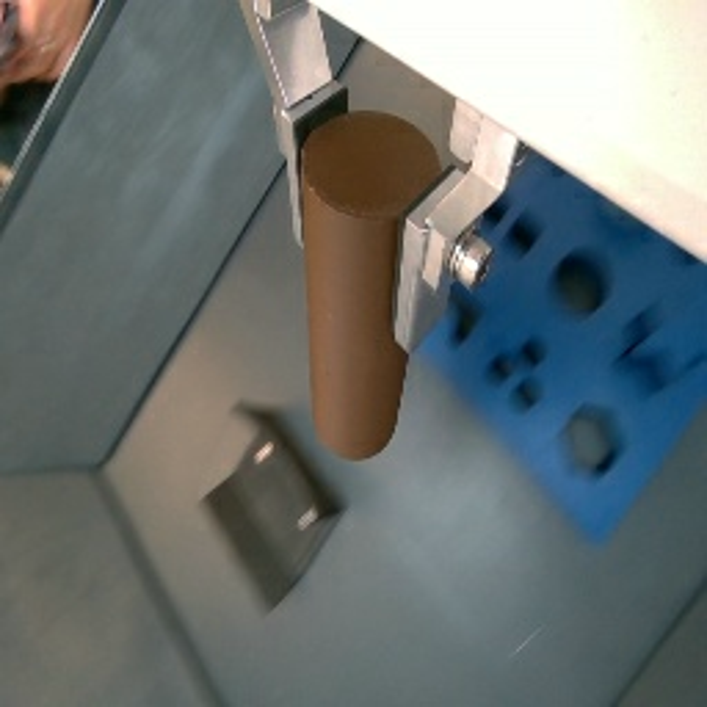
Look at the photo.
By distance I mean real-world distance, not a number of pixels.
How far is the spot at pixel (661, 611) away from the spot at pixel (396, 73)?
0.472 metres

Estimate how far from the lens the spot at pixel (661, 611) is.
0.351 metres.

What's the camera's distance to the spot at pixel (305, 680)?
The spot at pixel (305, 680) sits about 0.448 metres away.

Quick one: depth of the spot at pixel (211, 86)?
That's 0.489 metres.

Work out how far the spot at pixel (396, 73) is from the camera's viewpoint.
Maybe 0.494 metres.

